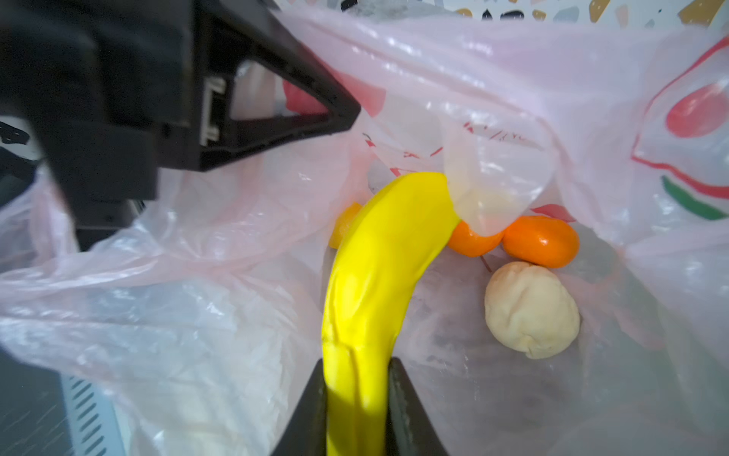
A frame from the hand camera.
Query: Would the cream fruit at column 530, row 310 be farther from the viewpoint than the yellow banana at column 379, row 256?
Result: Yes.
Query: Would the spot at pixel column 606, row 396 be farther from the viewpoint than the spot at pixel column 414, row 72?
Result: Yes.
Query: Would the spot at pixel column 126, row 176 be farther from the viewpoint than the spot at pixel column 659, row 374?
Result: No.
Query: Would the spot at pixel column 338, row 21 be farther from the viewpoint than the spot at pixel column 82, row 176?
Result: Yes.
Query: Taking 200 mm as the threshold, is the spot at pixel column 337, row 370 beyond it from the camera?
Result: No.
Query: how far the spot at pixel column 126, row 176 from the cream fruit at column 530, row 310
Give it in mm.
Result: 253
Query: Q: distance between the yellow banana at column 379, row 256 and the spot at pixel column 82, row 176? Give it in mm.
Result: 89
